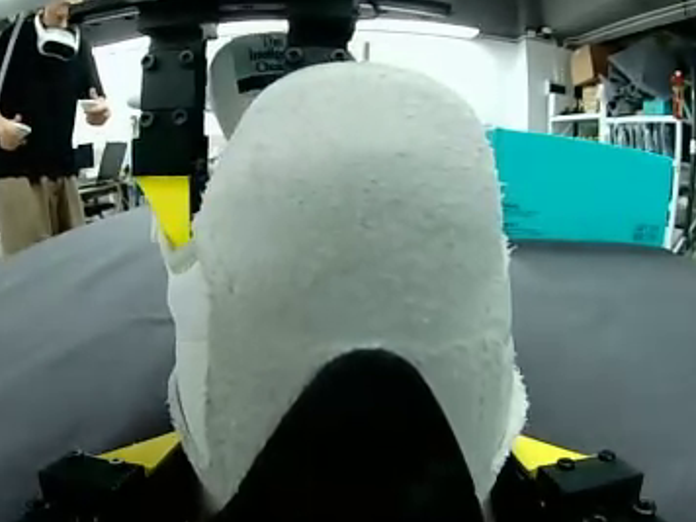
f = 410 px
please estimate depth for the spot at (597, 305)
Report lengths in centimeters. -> 27.1 centimeters
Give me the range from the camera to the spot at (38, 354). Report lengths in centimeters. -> 19.2 centimeters
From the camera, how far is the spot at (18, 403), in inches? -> 5.7 inches
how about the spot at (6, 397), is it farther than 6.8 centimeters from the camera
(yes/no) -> yes
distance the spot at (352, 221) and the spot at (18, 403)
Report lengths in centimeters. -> 19.5 centimeters
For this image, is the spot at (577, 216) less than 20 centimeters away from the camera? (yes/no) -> no
